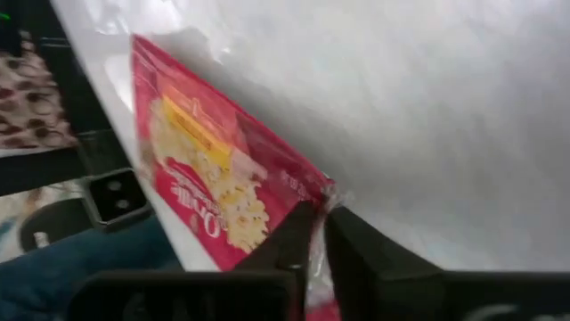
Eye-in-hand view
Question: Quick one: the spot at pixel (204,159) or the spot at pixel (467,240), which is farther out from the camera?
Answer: the spot at pixel (204,159)

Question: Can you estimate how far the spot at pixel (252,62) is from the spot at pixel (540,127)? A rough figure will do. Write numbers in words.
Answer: eleven centimetres

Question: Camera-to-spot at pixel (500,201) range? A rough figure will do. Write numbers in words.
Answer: eight centimetres

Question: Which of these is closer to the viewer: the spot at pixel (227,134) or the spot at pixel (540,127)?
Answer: the spot at pixel (540,127)

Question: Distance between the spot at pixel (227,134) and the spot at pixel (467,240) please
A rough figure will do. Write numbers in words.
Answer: ten centimetres

